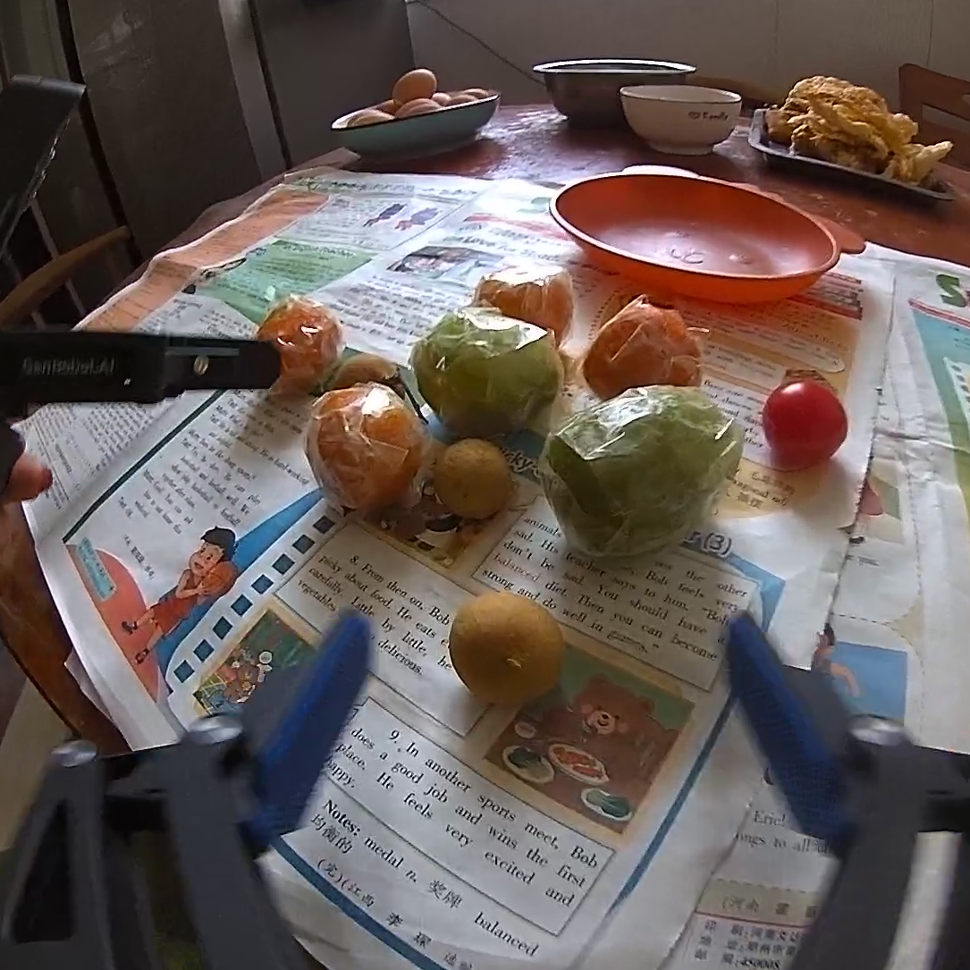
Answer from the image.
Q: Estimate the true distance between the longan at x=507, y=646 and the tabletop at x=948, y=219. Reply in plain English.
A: Estimated: 502 mm.
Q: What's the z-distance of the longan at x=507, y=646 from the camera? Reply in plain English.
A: 114 mm or so.
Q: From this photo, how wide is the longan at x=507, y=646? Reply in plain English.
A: Somewhere near 26 mm.
